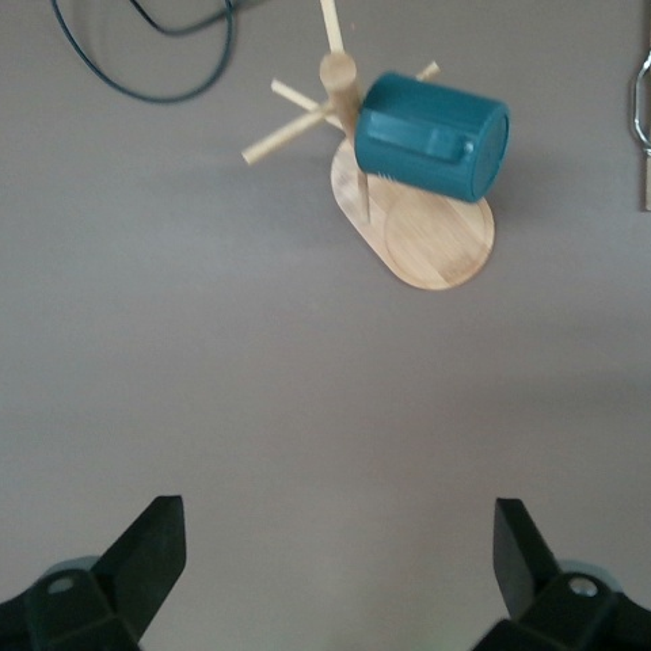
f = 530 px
lateral correction for the teal cup = Right
